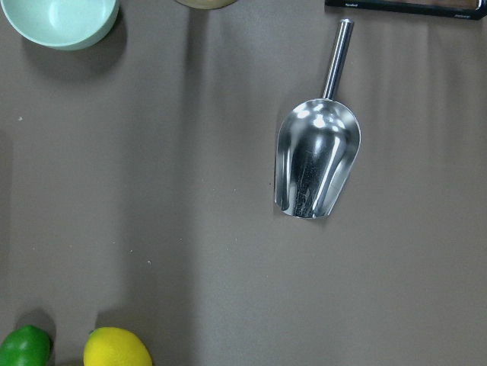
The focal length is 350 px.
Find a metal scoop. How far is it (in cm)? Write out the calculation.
Position in the image: (318, 142)
Edge pixels: (295, 108), (359, 131)
Span in the image = √((359 − 295)² + (131 − 108)²) = 68 px
Actual span ≈ 8.2 cm
Depth = focal length × actual span ÷ span in the image = 350 × 8.2 ÷ 68 = 42.2 cm
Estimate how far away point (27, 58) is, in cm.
45.4
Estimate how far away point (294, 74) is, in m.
0.462
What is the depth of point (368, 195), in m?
0.460
